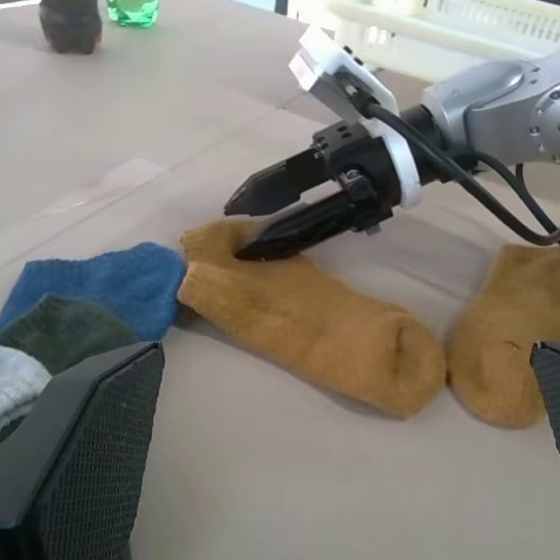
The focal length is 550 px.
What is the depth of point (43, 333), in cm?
24.5
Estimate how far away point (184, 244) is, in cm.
32.2
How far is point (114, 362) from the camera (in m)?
0.085
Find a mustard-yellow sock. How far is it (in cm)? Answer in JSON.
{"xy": [354, 344], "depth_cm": 27.0}
